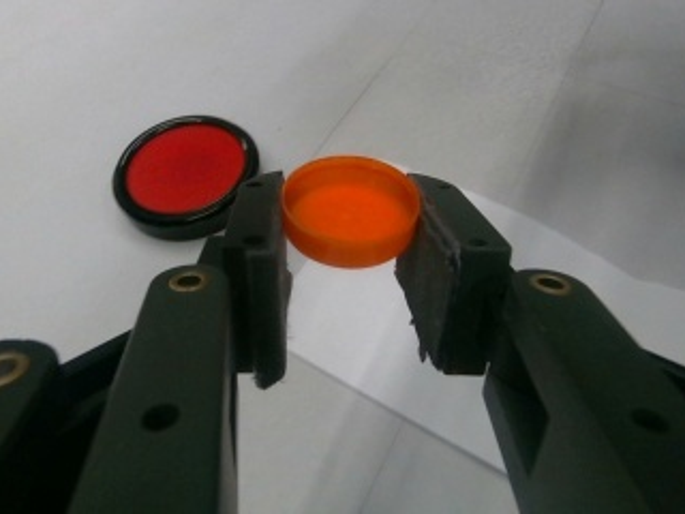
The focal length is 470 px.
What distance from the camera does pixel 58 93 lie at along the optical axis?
0.858 feet

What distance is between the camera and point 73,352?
0.577ft

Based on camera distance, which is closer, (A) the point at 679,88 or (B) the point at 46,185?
(B) the point at 46,185

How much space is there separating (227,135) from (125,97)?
8.4 cm

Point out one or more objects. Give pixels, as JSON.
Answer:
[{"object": "translucent orange cap", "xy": [349, 210]}]

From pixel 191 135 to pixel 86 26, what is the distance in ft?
0.51

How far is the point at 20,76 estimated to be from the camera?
271mm

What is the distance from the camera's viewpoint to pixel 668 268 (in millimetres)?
193

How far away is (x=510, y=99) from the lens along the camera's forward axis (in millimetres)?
250

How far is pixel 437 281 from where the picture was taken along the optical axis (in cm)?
8.7

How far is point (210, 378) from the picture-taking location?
5.8 centimetres

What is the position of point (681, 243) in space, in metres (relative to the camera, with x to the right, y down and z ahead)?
(0.139, -0.006, 0.199)

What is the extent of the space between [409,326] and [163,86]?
19.8cm

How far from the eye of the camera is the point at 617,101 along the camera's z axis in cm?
24.8

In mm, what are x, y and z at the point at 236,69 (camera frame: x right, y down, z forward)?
(-62, -110, 269)

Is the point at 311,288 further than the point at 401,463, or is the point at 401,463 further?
the point at 311,288

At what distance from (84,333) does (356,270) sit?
11.3 cm

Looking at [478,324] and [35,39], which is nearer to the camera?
[478,324]
